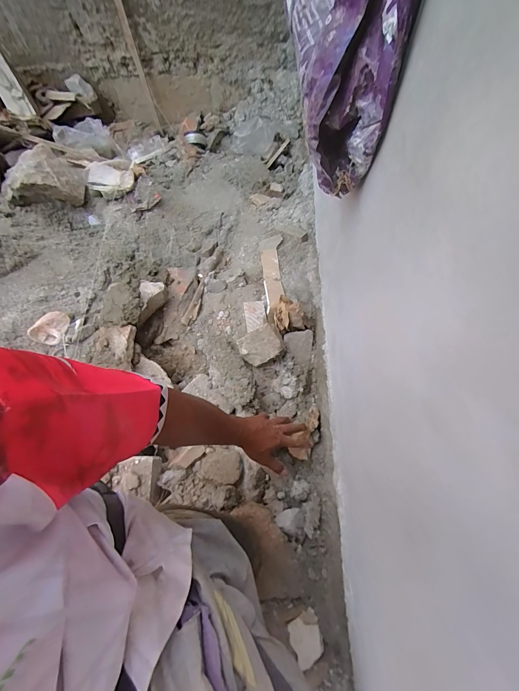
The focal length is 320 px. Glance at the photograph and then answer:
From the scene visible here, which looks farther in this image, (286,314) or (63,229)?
(63,229)

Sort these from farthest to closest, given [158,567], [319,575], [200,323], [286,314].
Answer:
[200,323]
[286,314]
[319,575]
[158,567]

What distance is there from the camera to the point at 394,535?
20.30 inches

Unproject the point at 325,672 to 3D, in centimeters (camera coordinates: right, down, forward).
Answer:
(10.8, 53.7, 52.9)

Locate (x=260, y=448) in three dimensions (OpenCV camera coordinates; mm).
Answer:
(2, 193, 602)

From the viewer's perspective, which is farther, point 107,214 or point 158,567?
point 107,214

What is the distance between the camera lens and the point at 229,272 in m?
1.034

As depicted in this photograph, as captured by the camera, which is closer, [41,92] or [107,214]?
[107,214]

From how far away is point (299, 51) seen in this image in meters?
0.343

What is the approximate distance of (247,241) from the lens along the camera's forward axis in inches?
41.65

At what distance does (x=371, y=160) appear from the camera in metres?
0.308

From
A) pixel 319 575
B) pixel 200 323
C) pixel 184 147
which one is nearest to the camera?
pixel 319 575

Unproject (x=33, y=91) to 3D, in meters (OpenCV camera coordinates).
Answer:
(-0.867, -0.975, 1.234)

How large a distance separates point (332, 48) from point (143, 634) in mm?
571

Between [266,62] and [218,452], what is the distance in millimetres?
1287

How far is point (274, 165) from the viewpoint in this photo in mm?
1227

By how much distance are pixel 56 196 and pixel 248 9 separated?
2.721 ft

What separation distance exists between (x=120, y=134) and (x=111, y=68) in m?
0.211

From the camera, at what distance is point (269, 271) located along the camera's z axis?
98.7cm

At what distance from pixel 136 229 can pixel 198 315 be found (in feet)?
1.248

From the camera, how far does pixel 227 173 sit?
1167 mm

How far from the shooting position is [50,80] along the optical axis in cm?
127.9

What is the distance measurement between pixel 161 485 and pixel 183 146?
117.4 cm
